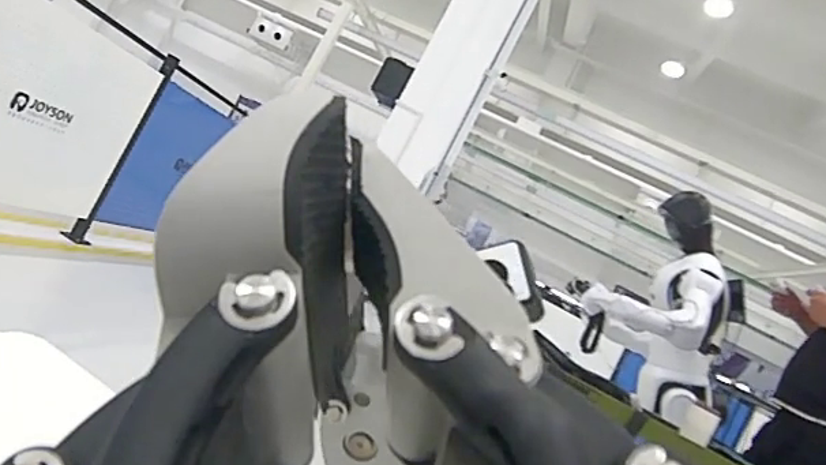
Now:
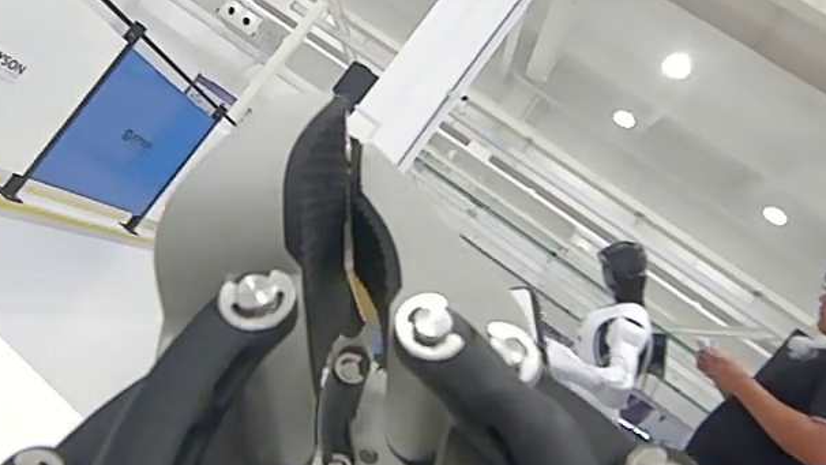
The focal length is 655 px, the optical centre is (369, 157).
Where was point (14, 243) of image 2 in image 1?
[88, 283]
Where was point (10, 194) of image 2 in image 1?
[78, 238]
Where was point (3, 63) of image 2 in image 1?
[51, 115]
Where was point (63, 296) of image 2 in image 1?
[142, 328]
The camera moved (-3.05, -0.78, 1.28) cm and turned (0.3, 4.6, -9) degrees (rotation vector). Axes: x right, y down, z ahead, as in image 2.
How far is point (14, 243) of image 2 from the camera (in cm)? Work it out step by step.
Same point in image 1: (88, 283)
Lens distortion: small
Without the rotation = (88, 283) rotated by (-0.3, -4.6, 9) degrees = (6, 240)
Disparity in x = 6 - 14 = -8 px, too small to triangulate
Depth ≈ 286.5 cm
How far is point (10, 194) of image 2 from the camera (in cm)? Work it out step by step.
Same point in image 1: (78, 238)
Lens distortion: small
Without the rotation = (78, 238) rotated by (-0.3, -4.6, 9) degrees = (3, 192)
Disparity in x = 3 - 10 = -7 px, too small to triangulate
Depth ≈ 341.8 cm
